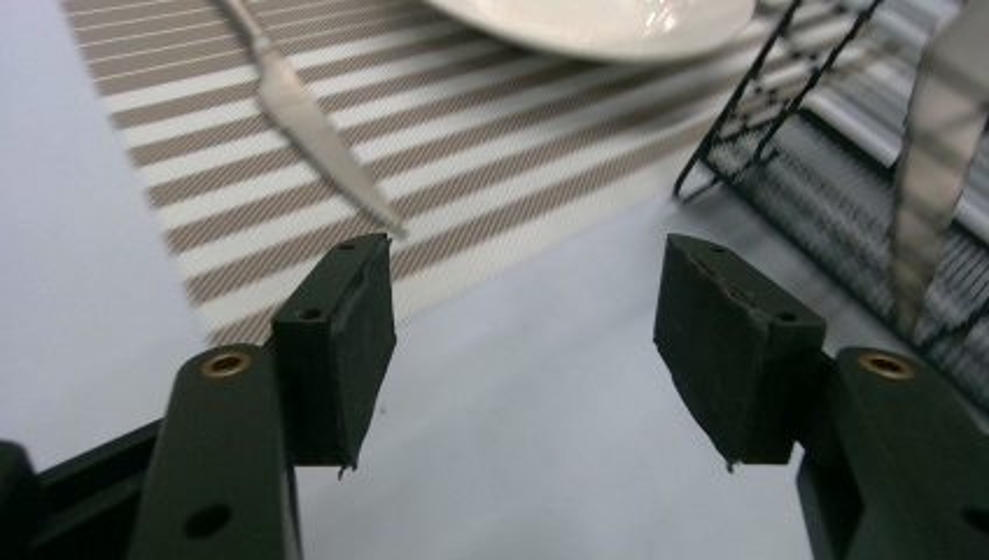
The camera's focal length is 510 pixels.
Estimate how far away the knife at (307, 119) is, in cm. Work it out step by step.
Physical span ≈ 1.9 cm
Endpoints: (286, 135), (320, 110)
Span in the image = √((320 - 286)² + (135 - 110)²) = 42 px
Depth = focal length × physical span / span in the image = 510 × 1.9 / 42 = 23.1 cm
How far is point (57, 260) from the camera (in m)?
0.165
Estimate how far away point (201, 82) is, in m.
0.220
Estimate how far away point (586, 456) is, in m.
0.155
